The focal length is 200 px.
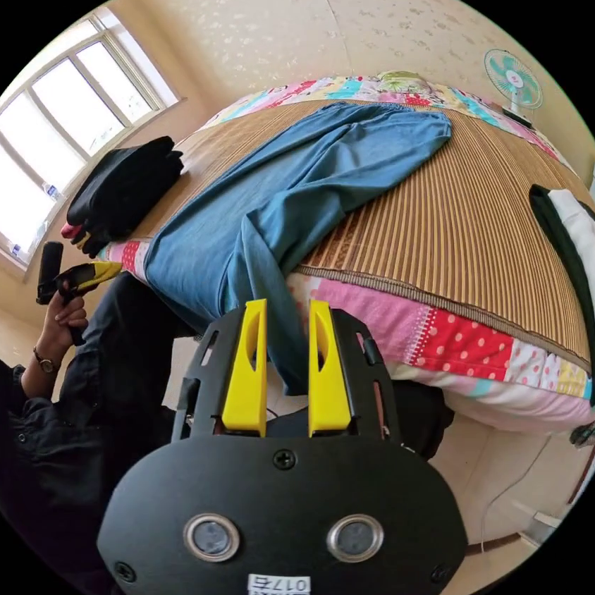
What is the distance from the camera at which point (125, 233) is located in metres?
0.508

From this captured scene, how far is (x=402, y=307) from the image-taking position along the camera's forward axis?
0.198m

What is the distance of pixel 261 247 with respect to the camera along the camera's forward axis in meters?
0.249

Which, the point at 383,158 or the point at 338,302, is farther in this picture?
the point at 383,158

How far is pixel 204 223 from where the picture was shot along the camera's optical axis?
0.353 m

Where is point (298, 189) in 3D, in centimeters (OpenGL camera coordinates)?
(0.3, 15.5, -26.0)

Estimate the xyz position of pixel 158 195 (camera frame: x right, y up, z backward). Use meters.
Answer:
(-0.494, 0.377, -0.551)

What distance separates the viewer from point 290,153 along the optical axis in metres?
0.400

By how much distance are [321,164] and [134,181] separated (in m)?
0.603

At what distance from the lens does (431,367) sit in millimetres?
182

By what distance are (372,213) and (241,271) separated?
0.677 ft

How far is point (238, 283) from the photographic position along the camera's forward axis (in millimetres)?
262

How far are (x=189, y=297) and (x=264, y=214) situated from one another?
0.657ft

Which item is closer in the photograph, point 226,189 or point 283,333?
point 283,333

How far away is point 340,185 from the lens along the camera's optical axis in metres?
0.257

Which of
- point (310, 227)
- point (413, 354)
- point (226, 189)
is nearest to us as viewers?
point (413, 354)

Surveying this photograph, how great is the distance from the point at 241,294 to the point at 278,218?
4.56 inches

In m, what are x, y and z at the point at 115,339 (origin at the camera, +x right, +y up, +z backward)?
(-0.434, -0.095, -0.341)

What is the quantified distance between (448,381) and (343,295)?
0.161 m

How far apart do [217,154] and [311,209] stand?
610mm

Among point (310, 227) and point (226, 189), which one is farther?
point (226, 189)

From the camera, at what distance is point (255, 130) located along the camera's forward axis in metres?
0.605

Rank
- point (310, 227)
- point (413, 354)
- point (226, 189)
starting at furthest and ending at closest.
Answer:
point (226, 189) > point (310, 227) > point (413, 354)
